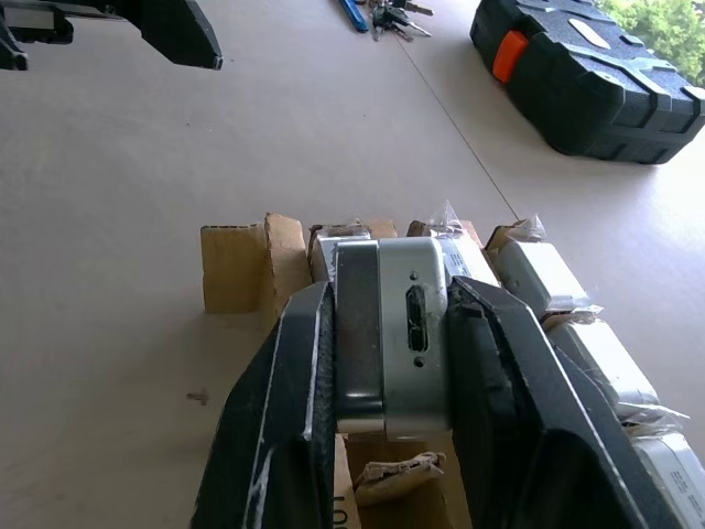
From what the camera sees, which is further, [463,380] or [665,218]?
[665,218]

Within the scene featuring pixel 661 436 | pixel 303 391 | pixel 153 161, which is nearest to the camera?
pixel 303 391

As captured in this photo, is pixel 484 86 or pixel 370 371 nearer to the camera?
pixel 370 371

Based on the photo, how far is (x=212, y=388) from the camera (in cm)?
18.9

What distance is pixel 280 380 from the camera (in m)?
0.064

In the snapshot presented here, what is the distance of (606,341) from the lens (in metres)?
0.173

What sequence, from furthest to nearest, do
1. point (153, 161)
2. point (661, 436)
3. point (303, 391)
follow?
point (153, 161) > point (661, 436) > point (303, 391)

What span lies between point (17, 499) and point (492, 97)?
1.586 feet

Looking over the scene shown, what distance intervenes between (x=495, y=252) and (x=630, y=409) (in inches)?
3.45

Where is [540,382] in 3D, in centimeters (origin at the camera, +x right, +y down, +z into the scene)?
(2.7, 1.7, 6.1)

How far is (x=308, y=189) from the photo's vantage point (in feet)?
0.947

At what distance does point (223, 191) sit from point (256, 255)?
104 millimetres

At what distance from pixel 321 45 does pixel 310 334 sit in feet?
1.478

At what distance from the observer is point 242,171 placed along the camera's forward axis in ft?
0.936

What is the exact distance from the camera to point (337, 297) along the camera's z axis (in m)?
0.089

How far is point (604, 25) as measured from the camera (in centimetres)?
45.8

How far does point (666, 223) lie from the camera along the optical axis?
1.201 feet

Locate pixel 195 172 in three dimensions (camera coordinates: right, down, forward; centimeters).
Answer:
(-9.7, -5.8, 27.5)

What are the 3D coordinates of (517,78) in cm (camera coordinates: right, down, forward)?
(16.6, -18.2, 42.5)

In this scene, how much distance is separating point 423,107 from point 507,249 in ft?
0.817

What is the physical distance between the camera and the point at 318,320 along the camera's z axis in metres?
0.074

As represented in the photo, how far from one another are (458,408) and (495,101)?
0.444 m

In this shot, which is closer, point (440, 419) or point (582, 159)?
point (440, 419)
